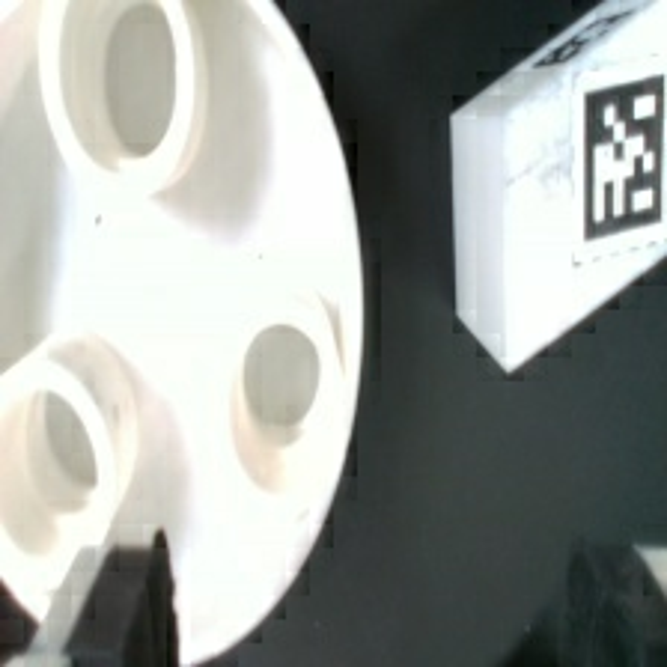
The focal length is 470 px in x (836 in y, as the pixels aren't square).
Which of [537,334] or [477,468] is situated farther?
[477,468]

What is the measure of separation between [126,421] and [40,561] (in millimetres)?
28

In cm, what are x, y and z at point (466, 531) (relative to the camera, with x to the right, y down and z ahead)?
(4.4, 3.9, 16.2)

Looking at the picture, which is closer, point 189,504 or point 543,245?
point 543,245

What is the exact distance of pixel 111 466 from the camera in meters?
0.117

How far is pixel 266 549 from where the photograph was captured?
137 millimetres

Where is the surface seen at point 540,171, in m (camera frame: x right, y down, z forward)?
(0.048, -0.021, 0.111)

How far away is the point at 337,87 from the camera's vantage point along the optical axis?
0.137m

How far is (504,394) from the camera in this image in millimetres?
156

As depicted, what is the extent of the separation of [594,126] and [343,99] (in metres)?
0.065

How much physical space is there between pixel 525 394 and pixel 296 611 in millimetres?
87

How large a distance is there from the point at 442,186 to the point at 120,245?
0.307 ft

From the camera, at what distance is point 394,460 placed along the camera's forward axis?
0.508 ft

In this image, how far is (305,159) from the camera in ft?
0.427

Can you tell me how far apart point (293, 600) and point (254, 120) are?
88mm

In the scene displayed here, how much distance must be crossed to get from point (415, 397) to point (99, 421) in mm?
91

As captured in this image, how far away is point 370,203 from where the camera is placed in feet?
0.467

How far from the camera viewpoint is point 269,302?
11.7 centimetres

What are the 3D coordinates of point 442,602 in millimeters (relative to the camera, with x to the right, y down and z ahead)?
(36, 54, 164)

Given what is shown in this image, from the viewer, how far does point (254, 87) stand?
0.418ft

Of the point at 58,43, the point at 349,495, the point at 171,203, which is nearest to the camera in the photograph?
the point at 58,43

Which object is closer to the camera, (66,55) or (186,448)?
(66,55)

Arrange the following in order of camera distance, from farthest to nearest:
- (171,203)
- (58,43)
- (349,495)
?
(349,495) > (171,203) > (58,43)
